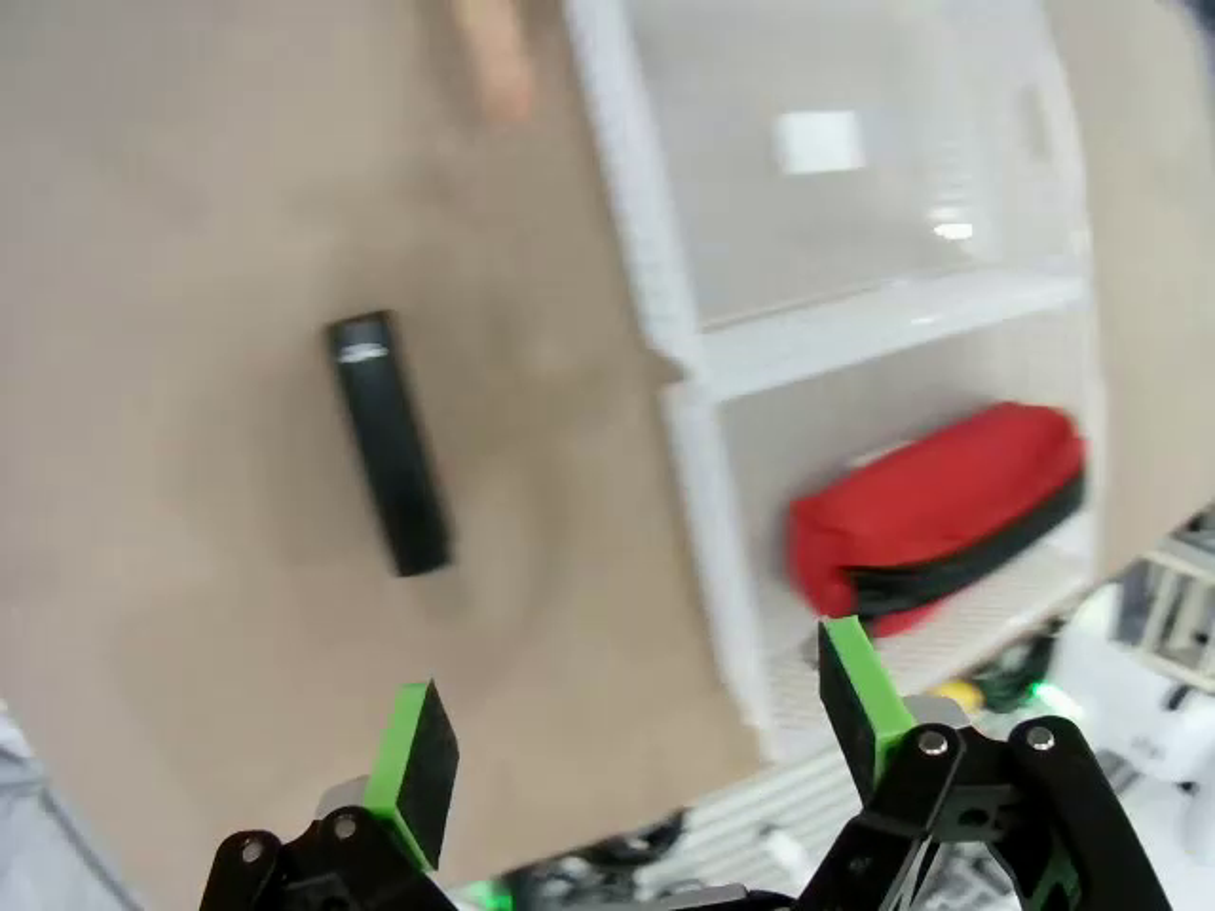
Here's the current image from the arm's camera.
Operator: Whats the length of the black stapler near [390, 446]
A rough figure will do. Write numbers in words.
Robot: eleven centimetres
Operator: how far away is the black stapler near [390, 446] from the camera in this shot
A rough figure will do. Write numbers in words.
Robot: twenty-eight centimetres
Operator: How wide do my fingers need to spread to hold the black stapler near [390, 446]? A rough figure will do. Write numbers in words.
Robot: three centimetres
